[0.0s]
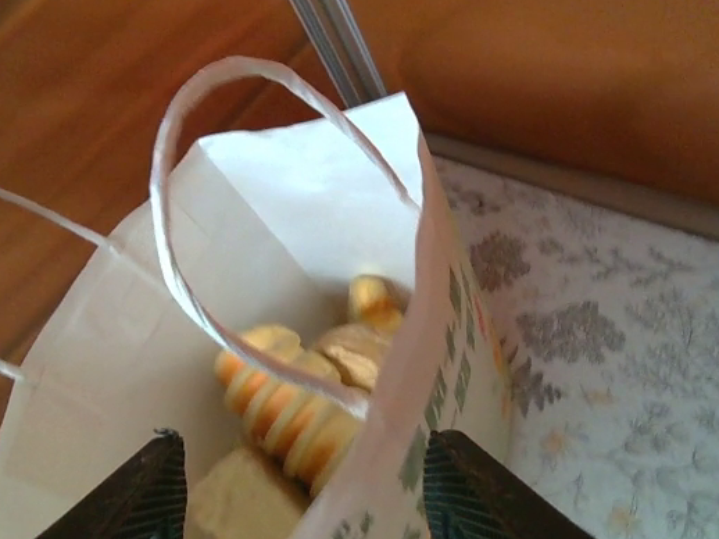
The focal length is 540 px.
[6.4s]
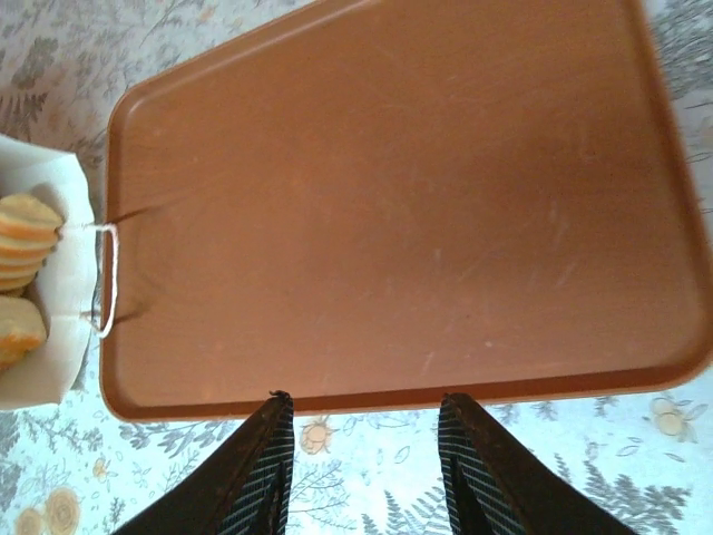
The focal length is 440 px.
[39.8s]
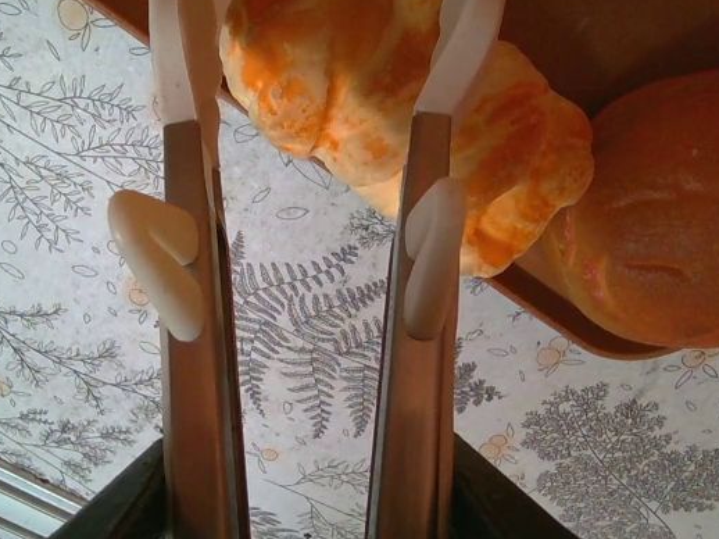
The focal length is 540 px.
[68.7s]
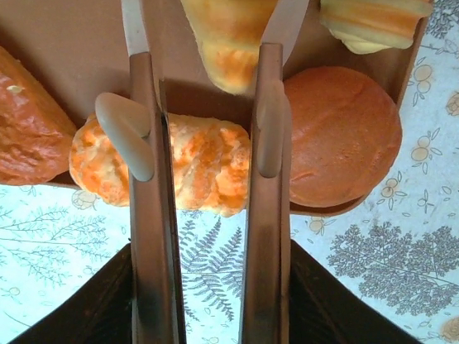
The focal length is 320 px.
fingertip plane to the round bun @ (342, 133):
3.8 in
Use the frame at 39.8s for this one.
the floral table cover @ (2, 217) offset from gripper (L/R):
Left: 4.7 in
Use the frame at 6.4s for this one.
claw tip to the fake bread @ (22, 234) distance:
15.1 in
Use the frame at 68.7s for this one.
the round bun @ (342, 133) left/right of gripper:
Right
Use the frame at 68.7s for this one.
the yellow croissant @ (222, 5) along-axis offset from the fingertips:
3.8 in
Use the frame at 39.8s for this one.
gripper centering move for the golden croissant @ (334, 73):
Right: 0.3 in, up: 2.2 in
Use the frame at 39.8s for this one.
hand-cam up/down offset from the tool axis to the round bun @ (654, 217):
Up: 0.7 in
